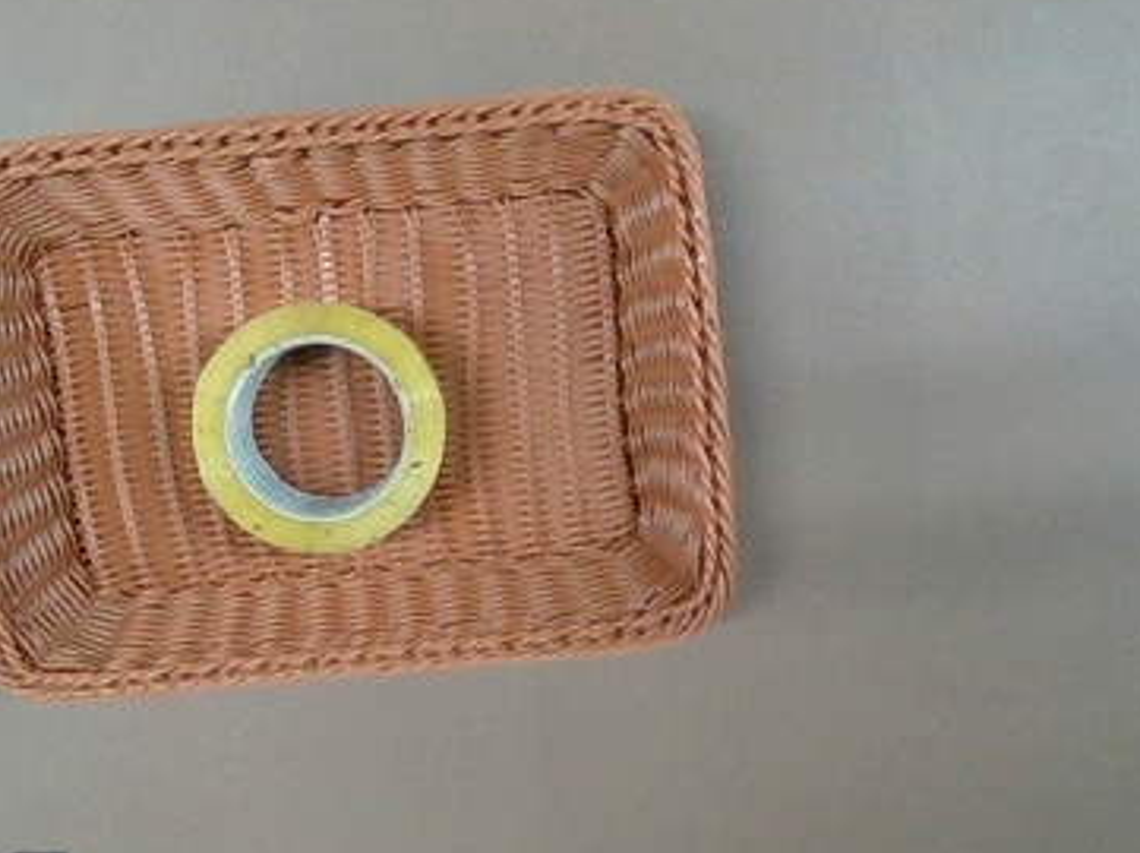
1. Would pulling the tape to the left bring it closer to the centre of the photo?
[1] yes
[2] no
2
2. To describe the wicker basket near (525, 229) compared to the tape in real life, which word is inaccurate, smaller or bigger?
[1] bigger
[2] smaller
2
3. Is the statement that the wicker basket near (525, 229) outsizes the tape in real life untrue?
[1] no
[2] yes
1
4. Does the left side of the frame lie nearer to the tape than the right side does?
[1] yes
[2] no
1
